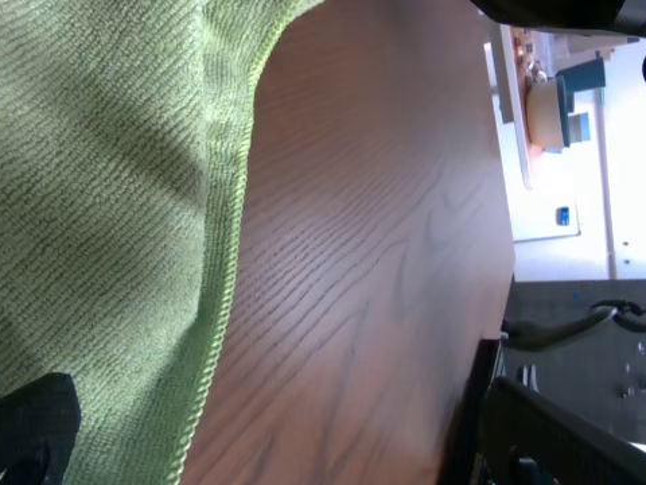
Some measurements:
**how much up/down does the arm need to go, in the tool frame, to face the cloth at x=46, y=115 straight on**
5.3 centimetres up

**what sideways move puts the gripper in line with the cloth?**
5.8 centimetres left

**Would the cloth remain out ahead of the end effector after it moves 3 centimetres forward? True or false?**
True

